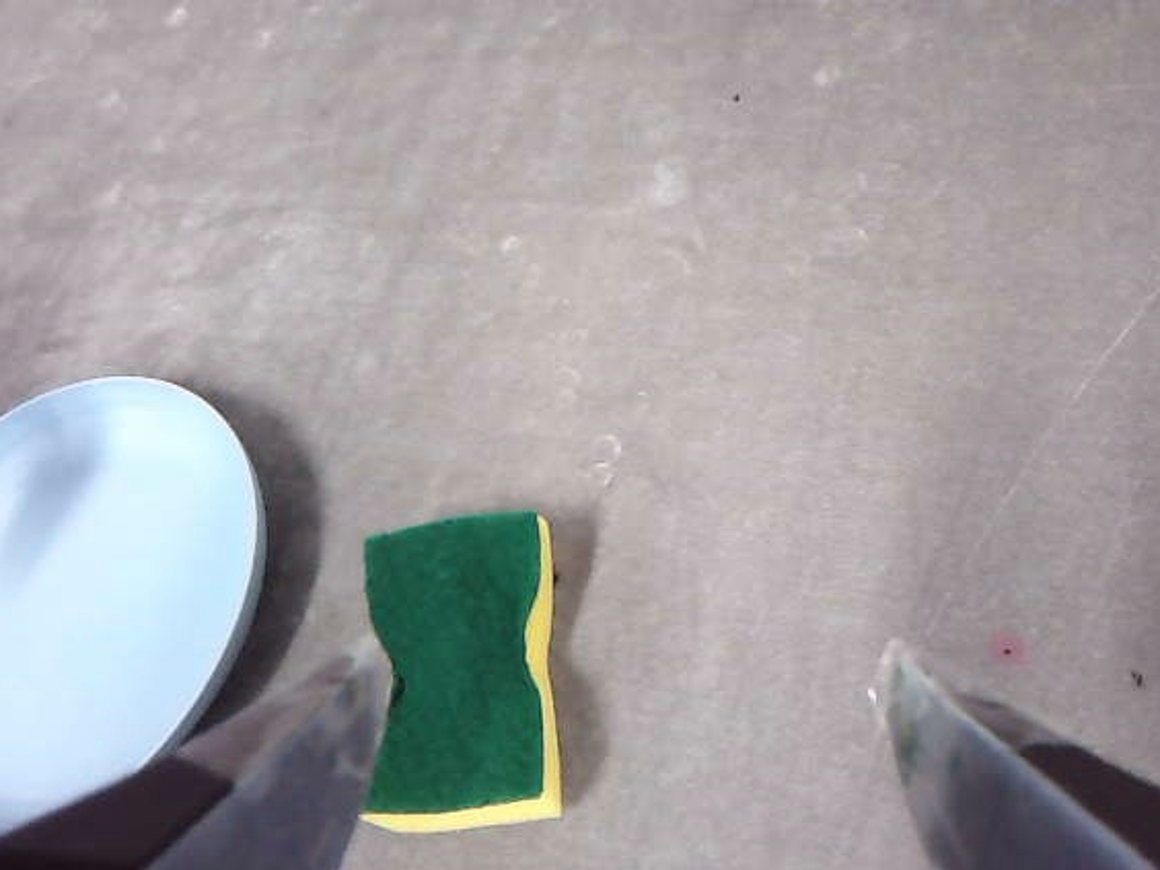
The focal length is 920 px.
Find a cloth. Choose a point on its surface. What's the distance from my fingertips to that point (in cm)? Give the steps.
Where the fingertips would meet: pixel (636, 670), depth ~ 13.4 cm
Cloth: pixel (465, 669), depth ~ 30.3 cm
Forward = object depth - fingertip depth = 30.3 - 13.4 = 16.9 cm
Right of the fingertips ~ -5.6 cm
Down from the fingertips ~ 3.3 cm
Total distance = sqrt(forward**2 + right**2 + down**2) = sqrt(16.9**2 + (-5.6)**2 + 3.3**2) = 18.1 cm
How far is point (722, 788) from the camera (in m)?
0.302
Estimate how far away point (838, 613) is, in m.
0.316
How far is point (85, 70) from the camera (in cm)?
57.5
